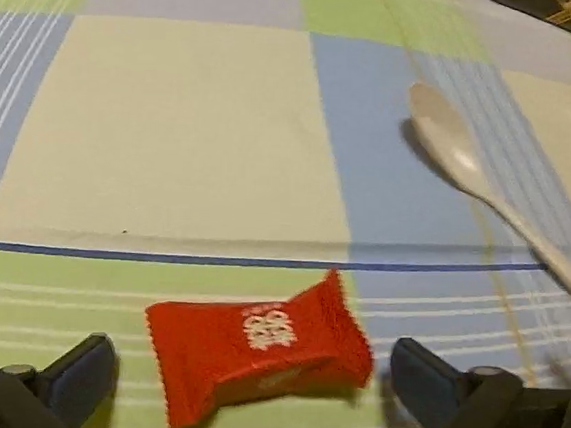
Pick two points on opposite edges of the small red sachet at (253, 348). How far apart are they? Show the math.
Physical size: about 6.3 cm
Opposite edges: (160, 368), (359, 327)
Size in pixels = sqrt((359 - 160)^2 + (368 - 327)^2) = 203 px
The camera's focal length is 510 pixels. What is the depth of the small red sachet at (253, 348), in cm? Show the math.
Distance = focal length * physical size / size in pixels = 510 * 6.3 / 203 = 15.8 cm
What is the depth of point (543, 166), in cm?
26.9
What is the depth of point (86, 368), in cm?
12.3
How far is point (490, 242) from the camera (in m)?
0.222
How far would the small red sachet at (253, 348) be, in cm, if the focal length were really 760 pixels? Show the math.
Distance = focal length * physical size / size in pixels = 760 * 6.3 / 203 = 23.6 cm
